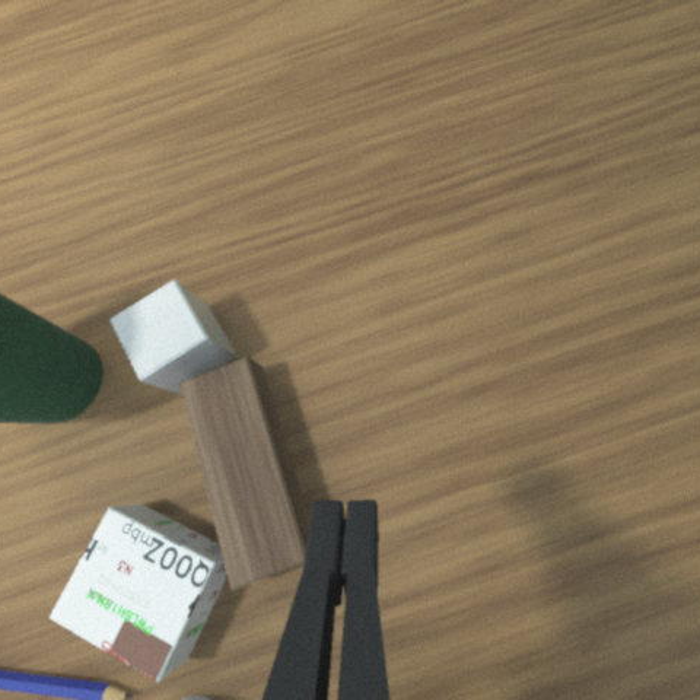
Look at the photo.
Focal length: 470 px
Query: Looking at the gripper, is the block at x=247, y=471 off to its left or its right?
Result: left
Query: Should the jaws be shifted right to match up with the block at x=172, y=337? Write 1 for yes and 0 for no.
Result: 0
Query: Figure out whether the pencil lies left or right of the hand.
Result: left
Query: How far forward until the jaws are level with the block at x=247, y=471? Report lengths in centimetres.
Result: 7.2 centimeters
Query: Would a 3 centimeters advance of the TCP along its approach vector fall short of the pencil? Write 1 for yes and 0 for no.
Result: 0
